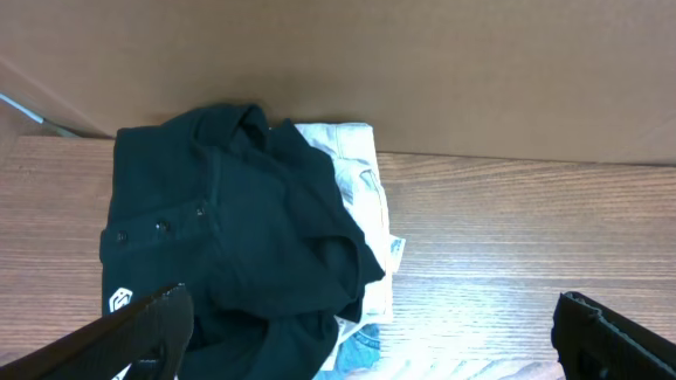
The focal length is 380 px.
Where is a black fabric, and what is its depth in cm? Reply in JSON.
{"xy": [229, 222], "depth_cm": 30.5}
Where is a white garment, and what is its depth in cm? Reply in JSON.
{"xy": [344, 140], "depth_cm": 40.4}
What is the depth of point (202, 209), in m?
0.30
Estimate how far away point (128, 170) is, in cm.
33.5
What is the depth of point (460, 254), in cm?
46.9
